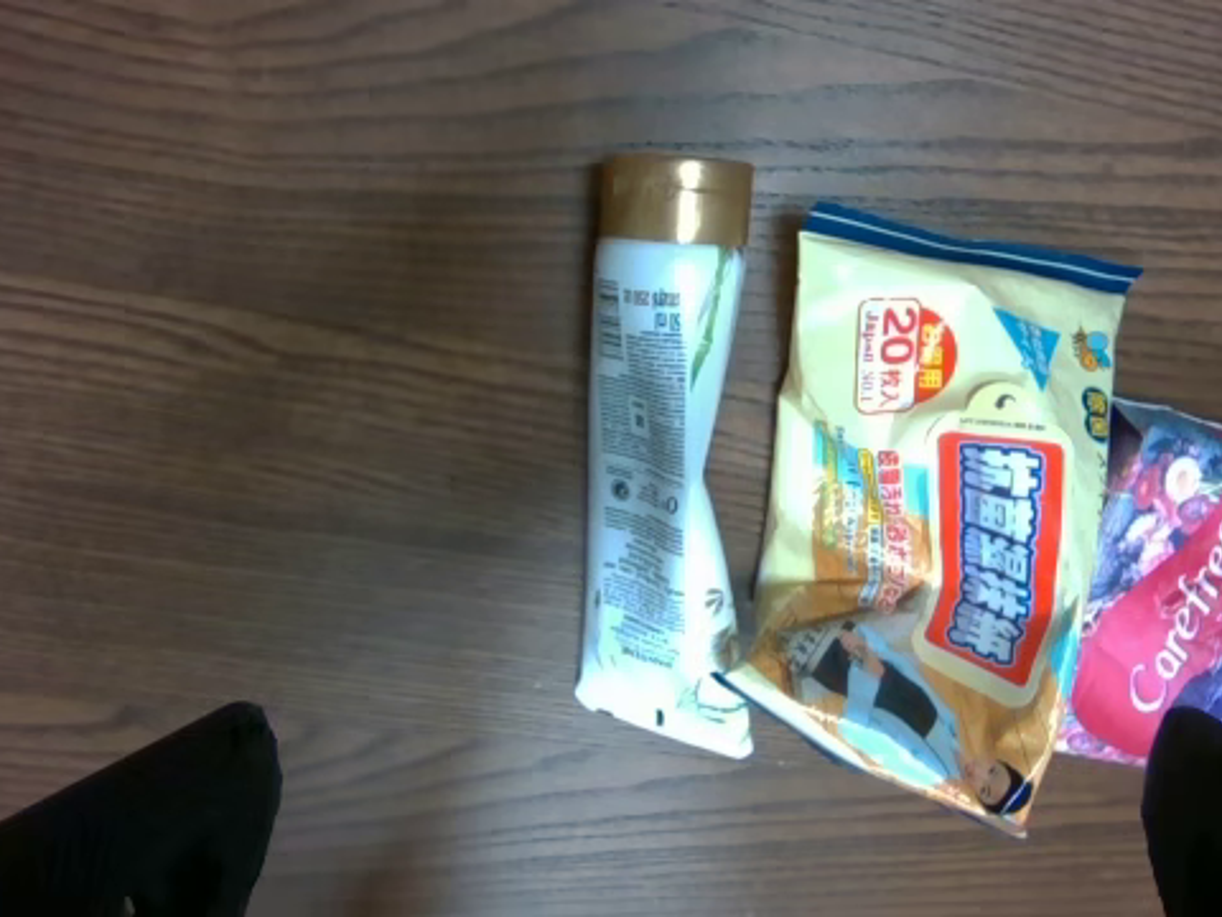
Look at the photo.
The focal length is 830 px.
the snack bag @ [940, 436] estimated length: 185 millimeters
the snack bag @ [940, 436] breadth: 112 millimeters
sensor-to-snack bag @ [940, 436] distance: 282 millimeters
